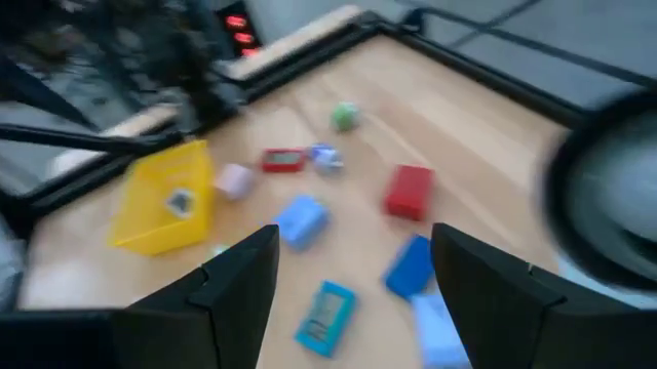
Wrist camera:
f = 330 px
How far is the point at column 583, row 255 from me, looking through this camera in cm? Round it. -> 19
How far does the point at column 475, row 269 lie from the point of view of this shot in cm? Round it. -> 8
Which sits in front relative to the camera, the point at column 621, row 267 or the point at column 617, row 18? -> point at column 621, row 267
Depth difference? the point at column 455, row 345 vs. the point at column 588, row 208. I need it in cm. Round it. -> 5
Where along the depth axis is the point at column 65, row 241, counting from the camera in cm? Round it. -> 52
